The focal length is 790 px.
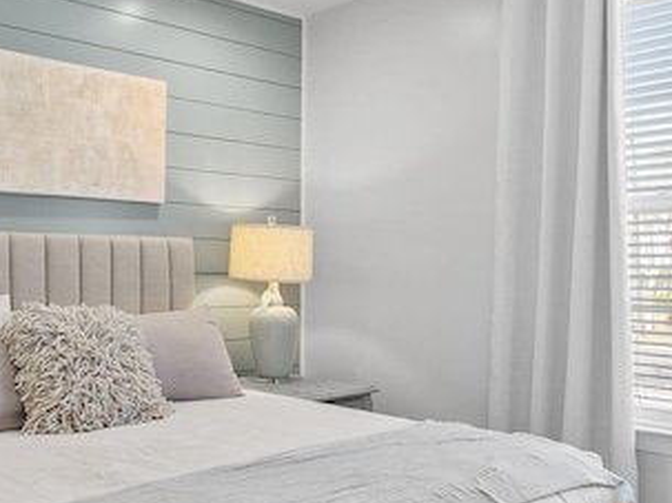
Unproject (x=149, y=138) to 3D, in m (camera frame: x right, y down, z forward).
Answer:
(-0.86, -0.52, 3.59)

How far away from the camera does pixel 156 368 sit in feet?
9.34

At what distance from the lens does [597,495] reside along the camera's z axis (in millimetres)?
2185

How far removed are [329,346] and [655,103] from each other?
1922 mm

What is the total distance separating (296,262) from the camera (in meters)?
3.86

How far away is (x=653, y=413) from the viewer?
3316 millimetres

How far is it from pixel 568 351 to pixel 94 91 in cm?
221

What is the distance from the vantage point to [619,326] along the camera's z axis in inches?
125

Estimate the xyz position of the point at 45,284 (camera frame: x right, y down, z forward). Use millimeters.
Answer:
(-1195, 135, 3120)

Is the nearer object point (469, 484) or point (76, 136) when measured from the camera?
point (469, 484)

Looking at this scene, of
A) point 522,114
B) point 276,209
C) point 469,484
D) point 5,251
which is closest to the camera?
point 469,484

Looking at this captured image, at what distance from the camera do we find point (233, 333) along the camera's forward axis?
13.3 feet

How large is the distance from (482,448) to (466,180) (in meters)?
1.80

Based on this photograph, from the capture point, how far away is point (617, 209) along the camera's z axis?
3.20 metres

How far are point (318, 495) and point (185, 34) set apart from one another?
2.71 m

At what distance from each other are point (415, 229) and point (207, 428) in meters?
1.83

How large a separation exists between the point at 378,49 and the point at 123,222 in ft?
5.19

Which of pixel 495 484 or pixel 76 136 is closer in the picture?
pixel 495 484

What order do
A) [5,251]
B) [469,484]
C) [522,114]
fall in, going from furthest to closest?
1. [522,114]
2. [5,251]
3. [469,484]

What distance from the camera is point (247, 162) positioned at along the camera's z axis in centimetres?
413

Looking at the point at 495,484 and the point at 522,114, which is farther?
the point at 522,114

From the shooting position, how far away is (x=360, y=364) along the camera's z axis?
4.18 m

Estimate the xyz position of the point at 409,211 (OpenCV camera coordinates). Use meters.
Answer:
(0.34, -0.19, 4.00)
